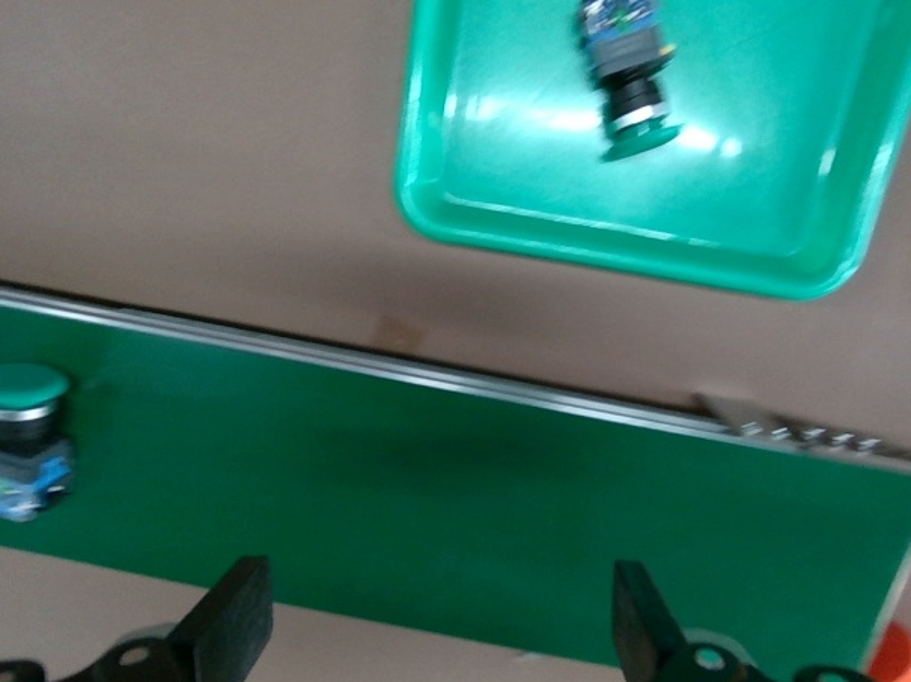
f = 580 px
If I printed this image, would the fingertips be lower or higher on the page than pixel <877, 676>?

Higher

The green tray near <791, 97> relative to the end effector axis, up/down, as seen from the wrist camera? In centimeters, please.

18.5 cm up

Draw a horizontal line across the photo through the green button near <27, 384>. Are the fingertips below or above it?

Below

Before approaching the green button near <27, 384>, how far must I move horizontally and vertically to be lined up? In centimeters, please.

22.1 cm left, 3.4 cm up

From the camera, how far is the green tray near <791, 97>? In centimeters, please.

About 31.0 cm

